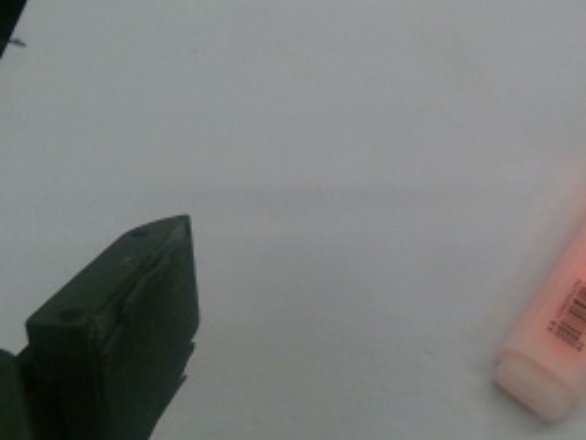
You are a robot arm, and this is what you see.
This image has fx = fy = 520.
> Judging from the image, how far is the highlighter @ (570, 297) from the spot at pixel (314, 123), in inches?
4.6in
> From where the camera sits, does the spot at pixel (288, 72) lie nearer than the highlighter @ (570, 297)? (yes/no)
no
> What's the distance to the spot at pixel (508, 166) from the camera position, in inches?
7.8in
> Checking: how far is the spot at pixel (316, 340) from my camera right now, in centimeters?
15.5cm
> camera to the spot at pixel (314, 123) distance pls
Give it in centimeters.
21.2cm
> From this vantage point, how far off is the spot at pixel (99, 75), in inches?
9.0in
